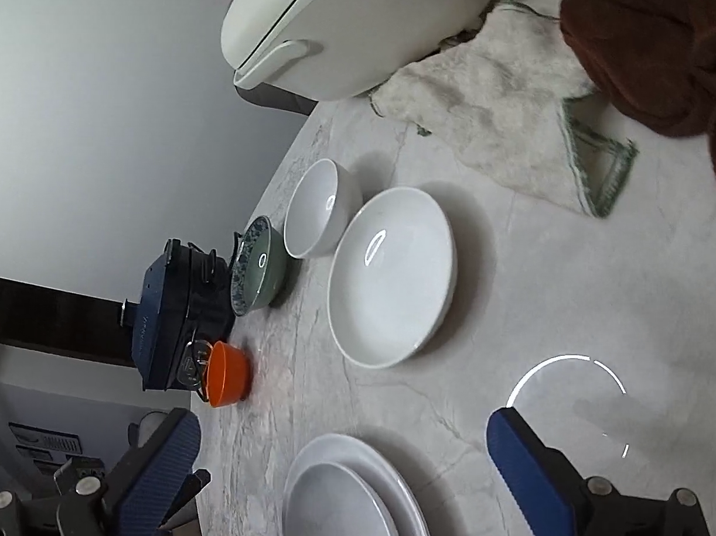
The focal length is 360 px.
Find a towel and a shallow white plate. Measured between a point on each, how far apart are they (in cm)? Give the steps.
Towel: at (501, 96), depth ≈ 21.1 cm
Shallow white plate: at (394, 271), depth ≈ 31.5 cm
Offset across the image ≈ 14.2 cm
Depth offset = 31.5 - 21.1 = 10.4 cm
Total distance = √(offset across the image² + depth offset²) = √(14.2² + 10.4²) = 17.6 cm
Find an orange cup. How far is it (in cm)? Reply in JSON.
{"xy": [228, 366], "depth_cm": 52.2}
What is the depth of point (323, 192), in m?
0.39
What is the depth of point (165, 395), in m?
2.22
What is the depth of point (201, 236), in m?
1.19
